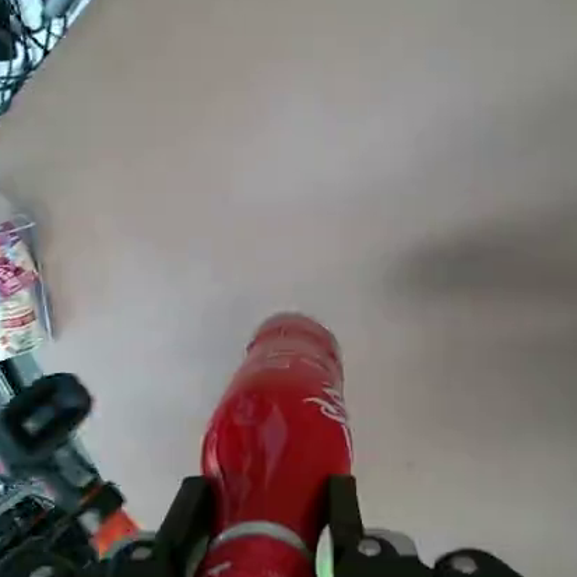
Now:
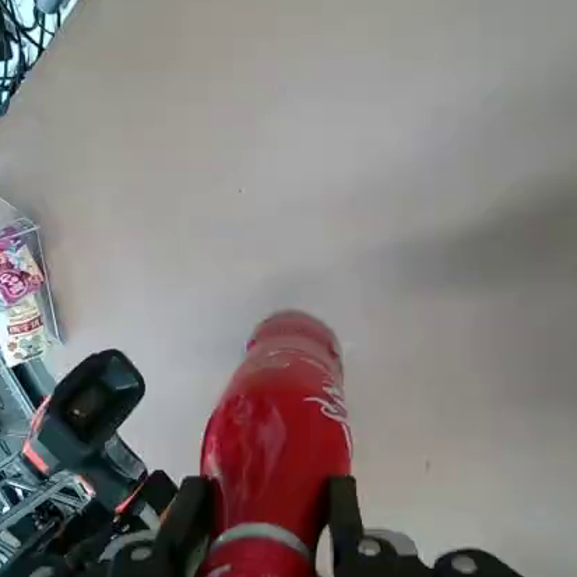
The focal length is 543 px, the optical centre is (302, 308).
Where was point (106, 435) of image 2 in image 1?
moved
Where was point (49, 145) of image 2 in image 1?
[50, 145]
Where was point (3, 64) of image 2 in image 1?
[7, 64]
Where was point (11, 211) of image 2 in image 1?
[9, 207]
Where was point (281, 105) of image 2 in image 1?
[281, 118]
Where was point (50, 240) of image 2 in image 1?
[47, 238]
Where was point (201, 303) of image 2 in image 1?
[196, 305]
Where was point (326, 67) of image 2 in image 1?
[325, 85]
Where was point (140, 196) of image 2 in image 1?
[139, 198]
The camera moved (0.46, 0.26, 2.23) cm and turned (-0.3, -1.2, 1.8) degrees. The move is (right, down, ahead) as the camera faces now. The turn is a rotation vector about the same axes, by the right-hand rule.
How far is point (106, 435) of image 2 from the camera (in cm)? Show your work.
Match in image 1: it moved, so can't triangulate
Depth by eye ≈ 43.9 cm
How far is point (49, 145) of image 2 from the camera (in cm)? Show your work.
Match in image 1: (50, 145)
Lens distortion: small
Corrected for the turn = (50, 145) rotated by (0.3, 1.2, -1.8) degrees = (58, 151)
Shift in x = 58 − 49 = 9 px, too small to triangulate
Depth by eye ≈ 85.8 cm
